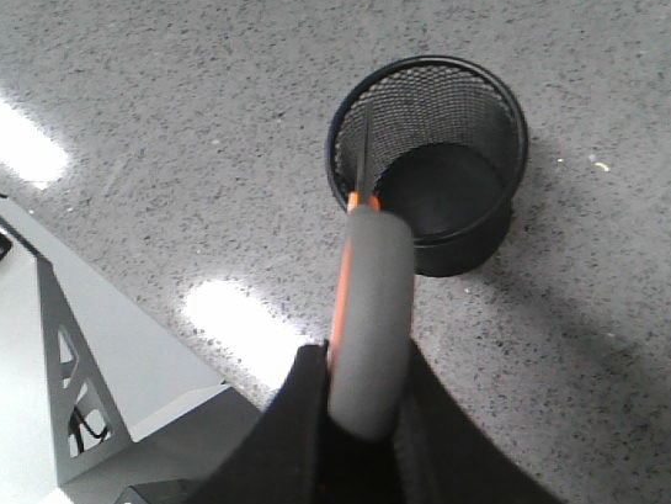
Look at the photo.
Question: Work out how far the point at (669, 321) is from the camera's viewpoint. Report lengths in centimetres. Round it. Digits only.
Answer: 31

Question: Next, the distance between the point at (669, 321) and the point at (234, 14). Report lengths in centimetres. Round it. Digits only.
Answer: 33

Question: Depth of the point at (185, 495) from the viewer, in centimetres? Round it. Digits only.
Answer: 54

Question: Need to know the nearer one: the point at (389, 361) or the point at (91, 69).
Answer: point at (389, 361)

